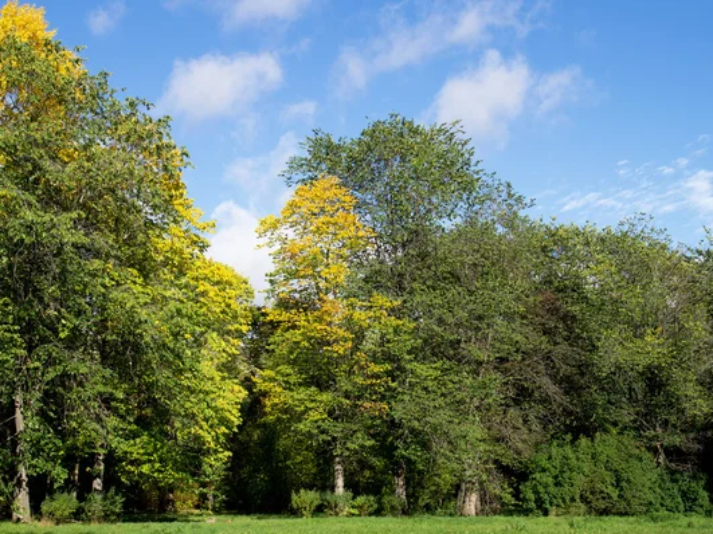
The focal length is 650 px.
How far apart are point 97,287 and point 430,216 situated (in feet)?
56.4

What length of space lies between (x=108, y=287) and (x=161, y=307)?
172 centimetres

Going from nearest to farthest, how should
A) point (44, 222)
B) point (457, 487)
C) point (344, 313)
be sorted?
point (44, 222), point (344, 313), point (457, 487)

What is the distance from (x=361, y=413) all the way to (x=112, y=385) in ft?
35.2

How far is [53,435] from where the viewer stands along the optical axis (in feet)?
59.6

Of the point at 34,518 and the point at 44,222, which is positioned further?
the point at 34,518

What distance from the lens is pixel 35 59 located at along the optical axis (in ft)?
63.9

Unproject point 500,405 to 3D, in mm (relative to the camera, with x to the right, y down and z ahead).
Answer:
(6952, 6725, 31722)

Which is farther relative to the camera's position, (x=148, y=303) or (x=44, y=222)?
(x=148, y=303)

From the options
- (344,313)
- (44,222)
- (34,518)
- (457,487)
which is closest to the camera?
(44,222)

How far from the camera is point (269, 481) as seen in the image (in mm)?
38351

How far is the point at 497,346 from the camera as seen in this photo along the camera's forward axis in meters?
29.9

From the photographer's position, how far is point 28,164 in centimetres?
1860

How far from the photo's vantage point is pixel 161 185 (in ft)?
73.0

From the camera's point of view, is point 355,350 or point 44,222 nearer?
point 44,222

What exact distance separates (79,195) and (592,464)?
23049mm

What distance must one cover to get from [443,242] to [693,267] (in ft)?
52.2

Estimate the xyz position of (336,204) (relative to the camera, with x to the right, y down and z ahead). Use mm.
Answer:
(-888, -2749, 28773)

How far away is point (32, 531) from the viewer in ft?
50.7

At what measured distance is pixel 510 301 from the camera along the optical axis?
98.6 ft

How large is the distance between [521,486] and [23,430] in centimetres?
2027

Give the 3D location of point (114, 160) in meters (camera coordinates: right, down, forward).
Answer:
(-7.38, -3.26, 19.89)

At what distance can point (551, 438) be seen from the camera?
105 feet
